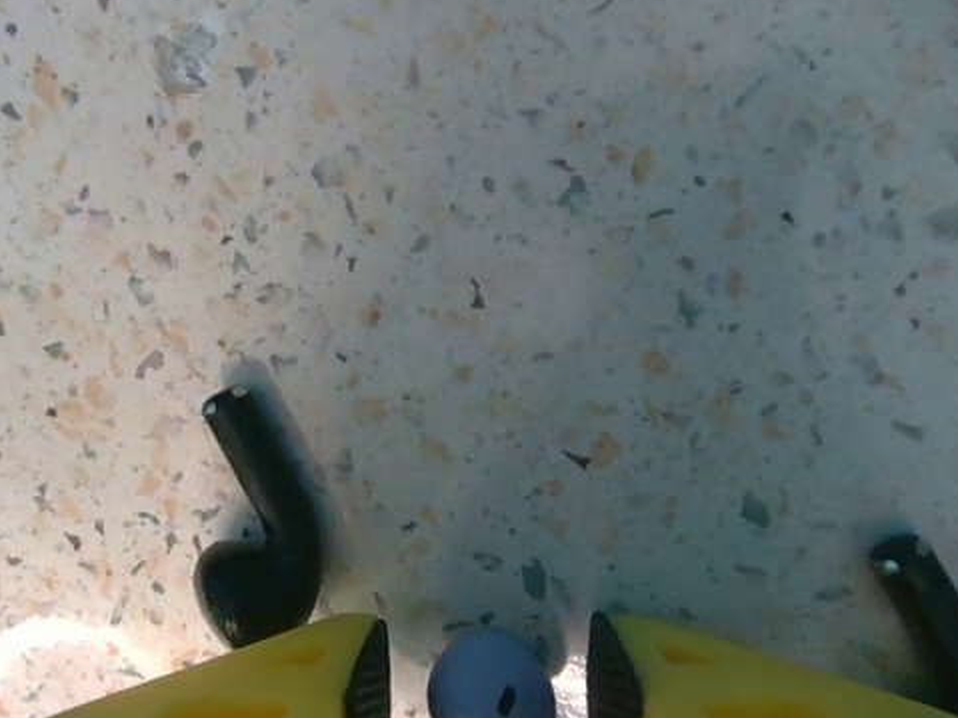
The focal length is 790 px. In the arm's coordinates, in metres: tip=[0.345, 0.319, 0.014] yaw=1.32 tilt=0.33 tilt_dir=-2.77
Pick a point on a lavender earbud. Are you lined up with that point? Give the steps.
Lavender earbud: pixel (493, 697)
Going straight down, the gripper lands at: (488, 650)
Gap right in the picture ≈ 0.001 m
Gap up in the picture ≈ -0.001 m
Picture right, in the arm's axes = (cos(yaw), sin(yaw)) = (cos(1.32), sin(1.32)) = (0.248, 0.969)
Picture up, in the arm's axes = (-sin(yaw), cos(yaw)) = (-0.969, 0.248)
Move = gap right · picture right + gap up · picture up = 0.001 · (0.248, 0.969) + (-0.001) · (-0.969, 0.248) = (0.001, 0.001) m
Target = tip + move = (0.345, 0.319) + (0.001, 0.001) = (0.346, 0.320) m
Distance to move = √(0.001² + 0.001²) = 0.001 m
Lined up (within 0.02 m)? 0.001 < 0.02, so yes
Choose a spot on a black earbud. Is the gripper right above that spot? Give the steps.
Black earbud: pixel (945, 629)
Going straight down, the gripper lands at: (488, 650)
Gap right in the picture ≈ 0.049 m
Gap up in the picture ≈ 0.007 m
Picture right, in the arm's axes = (cos(yaw), sin(yaw)) = (cos(1.32), sin(1.32)) = (0.248, 0.969)
Picture up, in the arm's axes = (-sin(yaw), cos(yaw)) = (-0.969, 0.248)
Move = gap right · picture right + gap up · picture up = 0.049 · (0.248, 0.969) + 0.007 · (-0.969, 0.248) = (0.005, 0.049) m
Target = tip + move = (0.345, 0.319) + (0.005, 0.049) = (0.350, 0.368) m
Distance to move = √(0.005² + 0.049²) = 0.049 m
Lined up (within 0.02 m)? 0.049 ≥ 0.02, so no
